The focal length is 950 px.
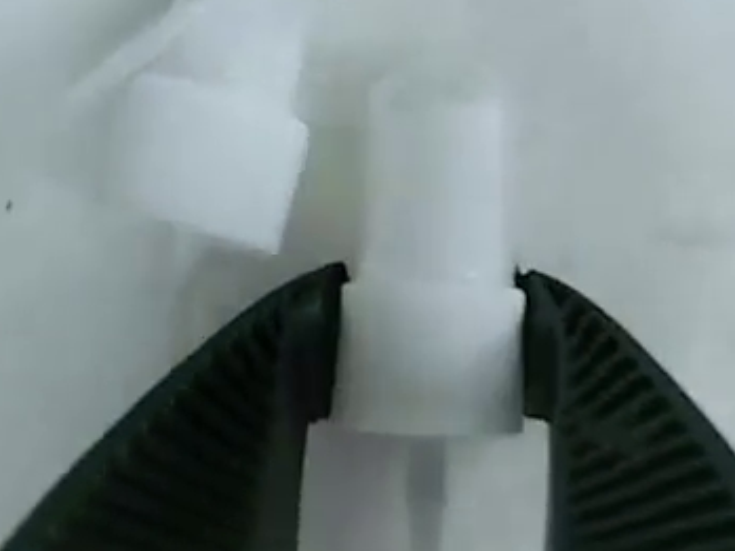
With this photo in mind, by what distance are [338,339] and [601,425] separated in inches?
1.60

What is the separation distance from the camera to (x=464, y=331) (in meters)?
0.124

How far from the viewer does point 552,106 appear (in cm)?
13.4

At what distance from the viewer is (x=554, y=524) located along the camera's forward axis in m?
0.094

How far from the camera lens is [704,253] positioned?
5.13 inches

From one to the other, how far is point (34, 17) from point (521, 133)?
0.235ft

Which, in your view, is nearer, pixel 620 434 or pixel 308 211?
pixel 620 434

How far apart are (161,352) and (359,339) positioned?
0.031 metres

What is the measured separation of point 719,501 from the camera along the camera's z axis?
0.299ft

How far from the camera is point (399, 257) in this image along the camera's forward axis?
12.6 centimetres

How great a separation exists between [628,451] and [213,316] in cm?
6.4

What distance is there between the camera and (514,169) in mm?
134

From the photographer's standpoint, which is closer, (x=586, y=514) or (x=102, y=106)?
(x=586, y=514)

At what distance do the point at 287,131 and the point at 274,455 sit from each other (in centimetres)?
4.6

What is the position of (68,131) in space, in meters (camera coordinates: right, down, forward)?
(-0.043, -0.021, 0.141)

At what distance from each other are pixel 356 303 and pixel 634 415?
0.041 metres

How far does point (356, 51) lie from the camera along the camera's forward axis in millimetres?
138

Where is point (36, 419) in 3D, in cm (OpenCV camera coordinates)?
(-4.6, 2.0, 14.0)

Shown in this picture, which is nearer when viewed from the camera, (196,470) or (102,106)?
(196,470)

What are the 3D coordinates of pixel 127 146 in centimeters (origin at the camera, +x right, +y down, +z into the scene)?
(-3.1, -1.7, 12.8)

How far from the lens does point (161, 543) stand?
0.300 feet
